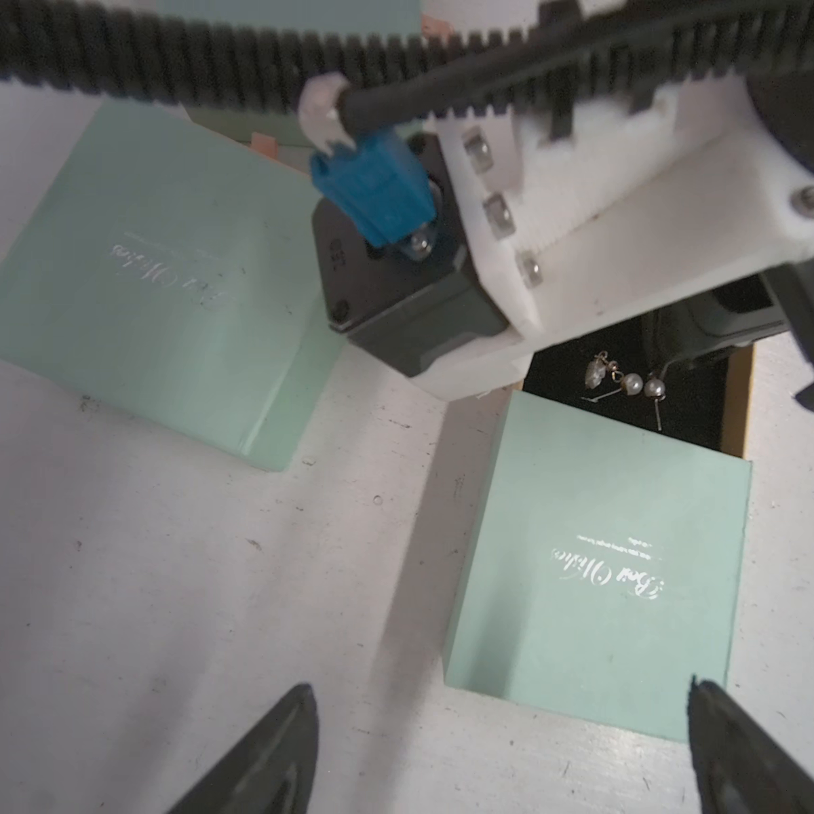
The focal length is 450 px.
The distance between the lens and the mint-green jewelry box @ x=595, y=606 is 14.8 cm.
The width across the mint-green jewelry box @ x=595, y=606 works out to 9.2 cm.
